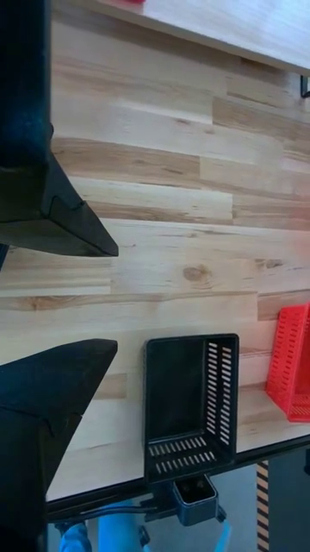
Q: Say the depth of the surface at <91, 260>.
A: It's roughly 32.1 cm from the lens.
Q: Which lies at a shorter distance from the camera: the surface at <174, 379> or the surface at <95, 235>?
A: The surface at <95, 235> is nearer.
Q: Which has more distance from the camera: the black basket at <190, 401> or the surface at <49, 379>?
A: The black basket at <190, 401> sits farther back.
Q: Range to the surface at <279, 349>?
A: 39.1 cm or so.
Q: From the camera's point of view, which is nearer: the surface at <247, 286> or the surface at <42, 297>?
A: It's the surface at <42, 297>.
